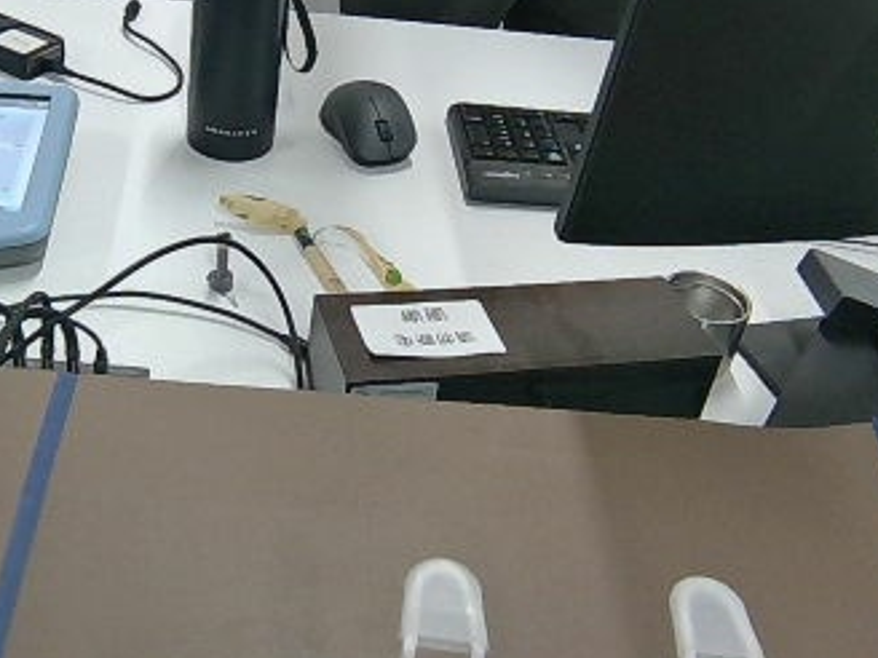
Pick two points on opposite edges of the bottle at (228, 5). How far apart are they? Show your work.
Real span ≈ 6.7 cm
Opposite edges: (192, 3), (283, 8)
Span in the image = √((283 − 192)² + (8 − 3)²) = 91 px
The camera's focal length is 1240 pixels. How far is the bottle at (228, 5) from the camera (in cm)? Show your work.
Distance = focal length × real span ÷ span in the image = 1240 × 6.7 ÷ 91 = 91.3 cm
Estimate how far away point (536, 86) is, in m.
1.138
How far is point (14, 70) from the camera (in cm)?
104.5
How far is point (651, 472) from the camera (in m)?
0.576
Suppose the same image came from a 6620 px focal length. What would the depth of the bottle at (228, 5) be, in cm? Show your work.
Distance = focal length × real span ÷ span in the image = 6620 × 6.7 ÷ 91 = 487.4 cm
